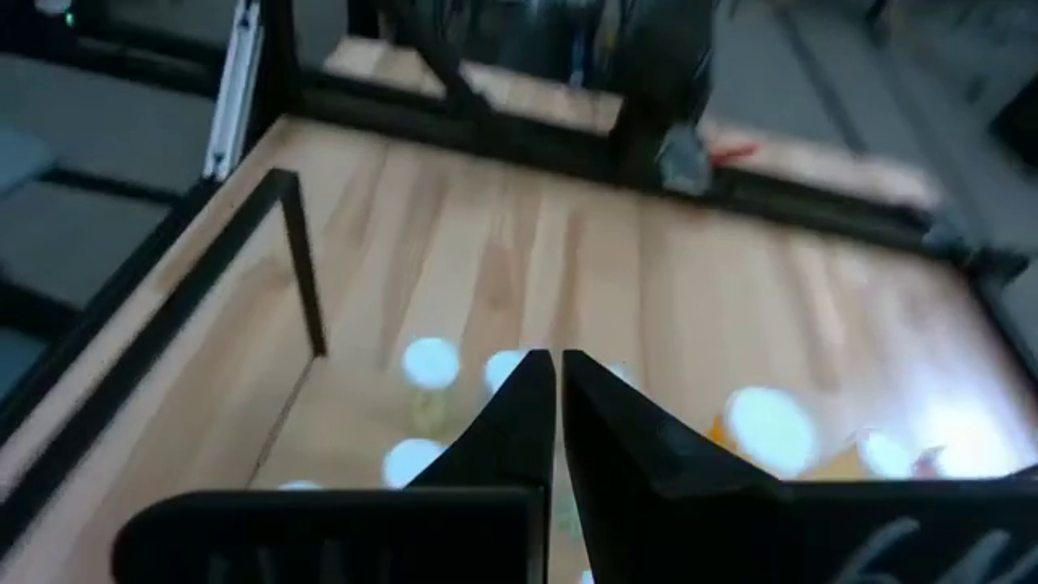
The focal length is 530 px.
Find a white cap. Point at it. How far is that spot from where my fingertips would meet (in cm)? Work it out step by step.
Where the fingertips would meet: at (565, 379), depth ≈ 10.9 cm
White cap: at (430, 364), depth ≈ 24.9 cm
Forward = object depth - fingertip depth = 24.9 - 10.9 = 14.0 cm
Right of the fingertips ≈ -5.0 cm
Down from the fingertips ≈ 1.7 cm
Total distance = √(forward² + right² + down²) = √(14.0² + (-5.0)² + 1.7²) = 15.0 cm
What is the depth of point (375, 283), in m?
0.410
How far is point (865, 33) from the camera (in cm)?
355.4
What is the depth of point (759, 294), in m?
0.479
